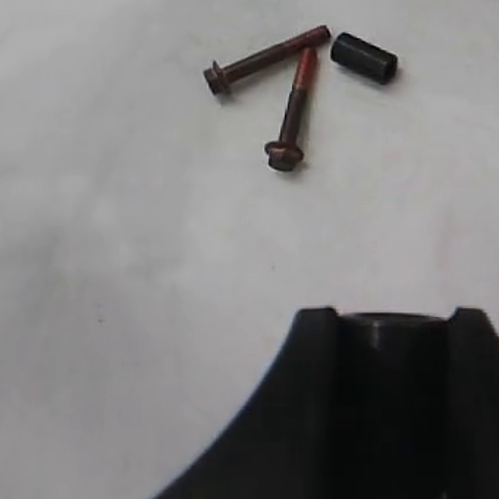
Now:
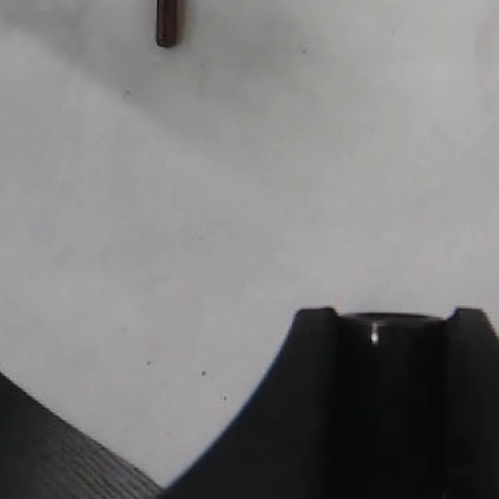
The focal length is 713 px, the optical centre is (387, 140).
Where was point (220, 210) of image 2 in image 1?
[191, 426]
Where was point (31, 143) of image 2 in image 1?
[3, 363]
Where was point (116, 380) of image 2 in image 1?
out of view
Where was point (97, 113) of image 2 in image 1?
[70, 330]
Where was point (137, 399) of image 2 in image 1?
out of view
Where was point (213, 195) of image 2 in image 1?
[183, 411]
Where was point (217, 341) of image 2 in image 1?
out of view
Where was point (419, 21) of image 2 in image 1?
[379, 225]
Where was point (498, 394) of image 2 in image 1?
on the gripper
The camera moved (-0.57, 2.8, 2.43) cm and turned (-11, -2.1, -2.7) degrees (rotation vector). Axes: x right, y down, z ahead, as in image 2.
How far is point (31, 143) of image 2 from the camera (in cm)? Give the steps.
Same point in image 1: (3, 363)
Lens distortion: small
Without the rotation = (3, 363) rotated by (11, 2.1, 2.7) degrees = (43, 200)
Disparity in y = 200 - 143 = 57 px
Pixels from centre = 200 - 140 = 60 px
Depth = (focal length × move down - pixels from centre × move ahead) / disparity = (713 × 2.8 - 60 × 2.43) / 57 = (1996.4 - 145.8) / 57 = 1850.6 / 57 = 32.5 cm
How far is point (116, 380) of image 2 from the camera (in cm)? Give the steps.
Same point in image 1: out of view, so can't triangulate
Estimated depth ≈ 30.1 cm
